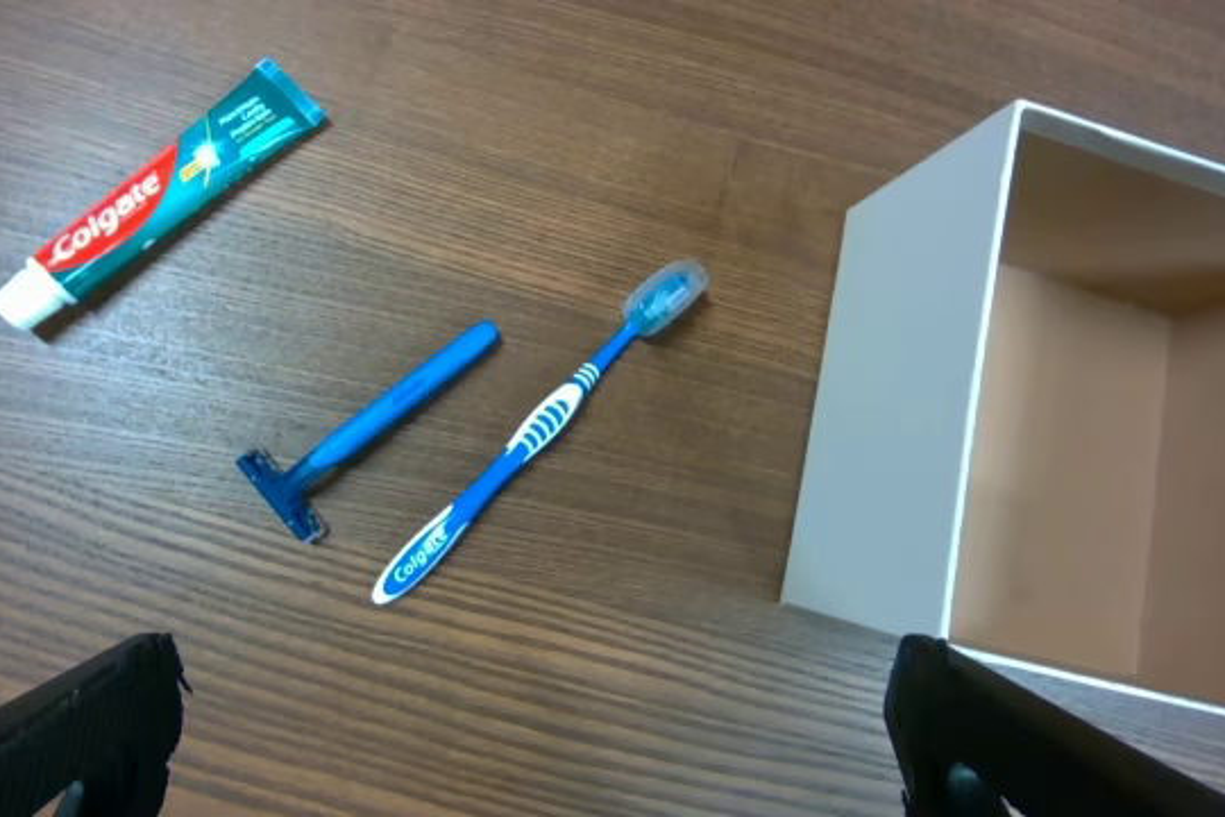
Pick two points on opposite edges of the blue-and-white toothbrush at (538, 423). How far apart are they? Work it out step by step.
Real span ≈ 18.6 cm
Edge pixels: (373, 594), (696, 262)
Span in pixels = √((696 − 373)² + (594 − 262)²) = 463 px
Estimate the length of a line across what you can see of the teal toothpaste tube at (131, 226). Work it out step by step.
Real span ≈ 14.1 cm
Edge pixels: (16, 325), (296, 87)
Span in pixels = √((296 − 16)² + (325 − 87)²) = 367 px
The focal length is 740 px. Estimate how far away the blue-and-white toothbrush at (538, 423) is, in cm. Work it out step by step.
Depth = focal length × real span / span in pixels = 740 × 18.6 / 463 = 29.7 cm
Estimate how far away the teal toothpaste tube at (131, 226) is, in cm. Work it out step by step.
Depth = focal length × real span / span in pixels = 740 × 14.1 / 367 = 28.4 cm
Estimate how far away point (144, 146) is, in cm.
29.6
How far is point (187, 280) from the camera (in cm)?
29.2
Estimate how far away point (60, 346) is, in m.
0.28
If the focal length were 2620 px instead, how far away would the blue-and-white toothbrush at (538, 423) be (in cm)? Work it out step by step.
Depth = focal length × real span / span in pixels = 2620 × 18.6 / 463 = 105.3 cm
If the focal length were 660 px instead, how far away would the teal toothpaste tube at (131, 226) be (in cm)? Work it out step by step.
Depth = focal length × real span / span in pixels = 660 × 14.1 / 367 = 25.4 cm
